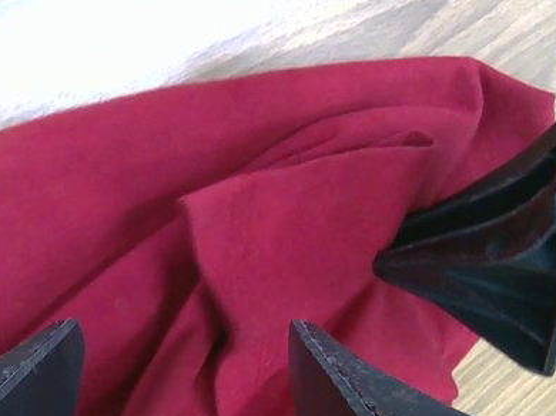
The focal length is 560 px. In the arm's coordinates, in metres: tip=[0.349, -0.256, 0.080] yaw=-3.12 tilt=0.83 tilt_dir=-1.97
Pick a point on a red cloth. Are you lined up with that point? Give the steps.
Red cloth: pixel (194, 218)
Spot straight below the gripper: (133, 298)
Gap right in the picture: about 0.018 m
Gap up in the picture: about 0.029 m
Picture right, in the arm's axes = (cos(yaw), sin(yaw)) = (cos(-3.12), sin(-3.12)) = (-1.000, -0.022)
Picture up, in the arm's axes = (-sin(yaw), cos(yaw)) = (0.022, -1.000)
Move = gap right * picture right + gap up * picture up = 0.018 * (-1.000, -0.022) + 0.029 * (0.022, -1.000) = (-0.017, -0.029) m
Target = tip + move = (0.349, -0.256) + (-0.017, -0.029) = (0.332, -0.285) m
Distance to move = sqrt((-0.017)^2 + (-0.029)^2) = 0.034 m
Lined up (within 0.02 m)? 0.034 >= 0.02, so no
